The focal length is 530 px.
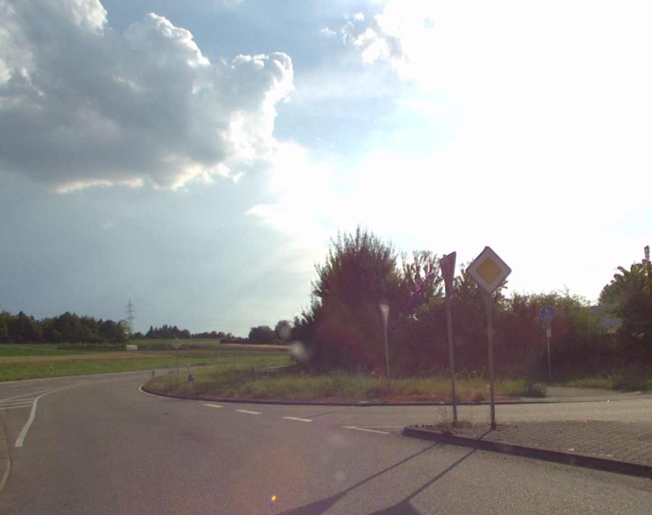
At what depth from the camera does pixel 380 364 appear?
2892cm

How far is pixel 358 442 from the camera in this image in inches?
344

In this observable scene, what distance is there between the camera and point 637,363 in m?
21.3

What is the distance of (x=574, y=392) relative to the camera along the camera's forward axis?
15.9 metres

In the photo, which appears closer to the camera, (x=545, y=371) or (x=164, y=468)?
(x=164, y=468)

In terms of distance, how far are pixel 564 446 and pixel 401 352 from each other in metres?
21.2

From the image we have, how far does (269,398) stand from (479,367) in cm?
1077

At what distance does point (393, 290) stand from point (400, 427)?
22.9 m

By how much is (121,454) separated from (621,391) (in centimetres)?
1441

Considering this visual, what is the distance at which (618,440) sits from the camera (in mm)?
6920

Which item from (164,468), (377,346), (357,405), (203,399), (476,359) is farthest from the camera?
(377,346)

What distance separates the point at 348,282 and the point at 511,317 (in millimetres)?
13433

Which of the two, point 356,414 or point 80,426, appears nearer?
point 356,414

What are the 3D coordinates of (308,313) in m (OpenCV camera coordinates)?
(-1.04, 3.79, 36.20)

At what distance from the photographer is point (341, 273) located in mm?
35807

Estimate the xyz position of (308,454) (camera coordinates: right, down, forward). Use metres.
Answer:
(-0.25, 2.95, 7.79)

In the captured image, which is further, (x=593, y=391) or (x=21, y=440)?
(x=593, y=391)

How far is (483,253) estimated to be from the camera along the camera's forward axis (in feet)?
29.6

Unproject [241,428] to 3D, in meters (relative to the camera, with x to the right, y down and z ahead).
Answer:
(-1.84, 3.75, 11.61)

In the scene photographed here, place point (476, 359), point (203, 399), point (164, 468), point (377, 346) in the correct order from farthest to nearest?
1. point (377, 346)
2. point (476, 359)
3. point (203, 399)
4. point (164, 468)

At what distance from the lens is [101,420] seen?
15.4 meters

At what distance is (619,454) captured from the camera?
5.95 metres

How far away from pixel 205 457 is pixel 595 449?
5809mm
